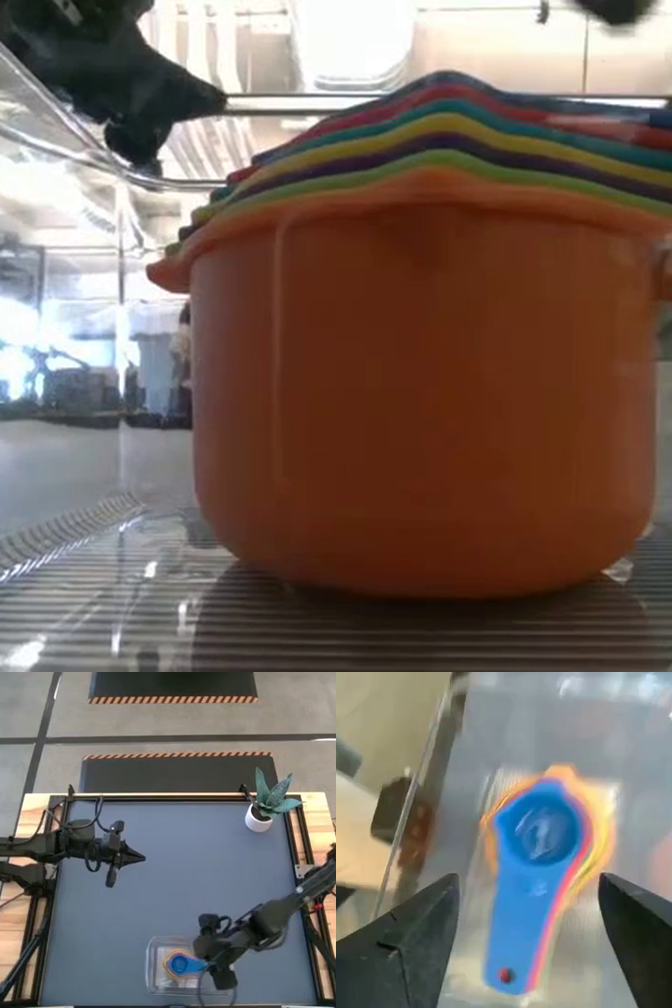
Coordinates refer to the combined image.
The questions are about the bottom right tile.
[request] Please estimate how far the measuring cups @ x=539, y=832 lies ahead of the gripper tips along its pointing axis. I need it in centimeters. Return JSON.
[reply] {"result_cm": 9.3}
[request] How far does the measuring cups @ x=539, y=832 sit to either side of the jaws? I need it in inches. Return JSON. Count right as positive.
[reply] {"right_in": 0.4}
